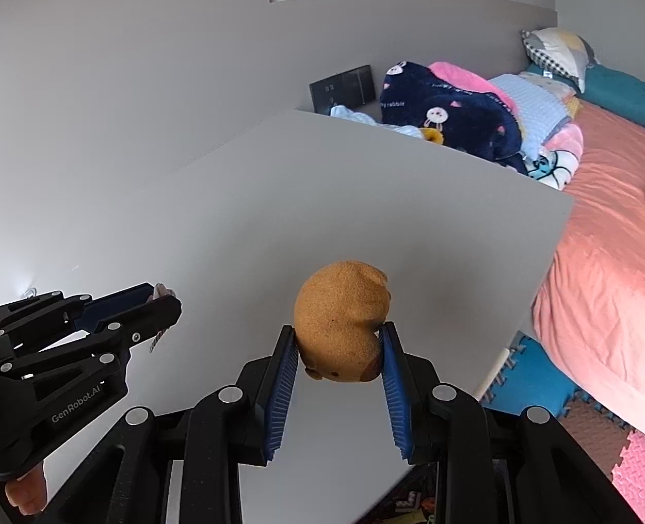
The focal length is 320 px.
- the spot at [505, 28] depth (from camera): 90.8 cm
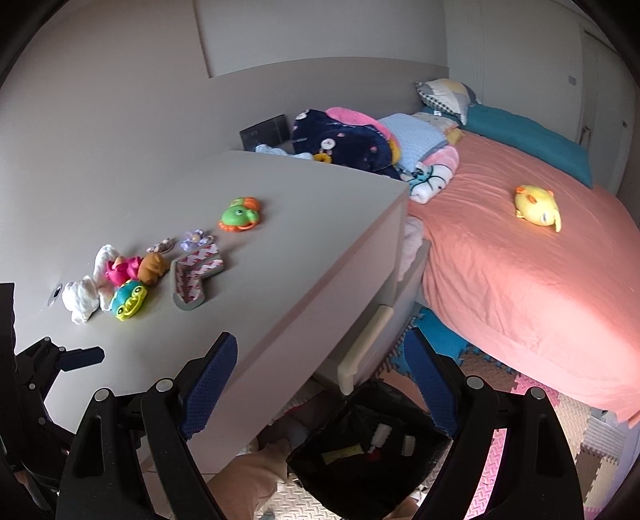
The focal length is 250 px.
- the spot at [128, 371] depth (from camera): 18.2 cm
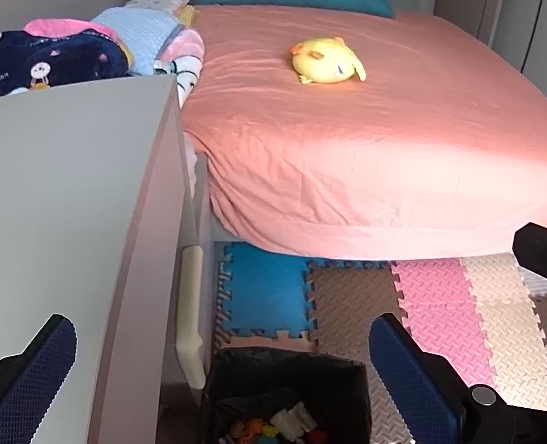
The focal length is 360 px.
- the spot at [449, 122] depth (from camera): 92.0 cm
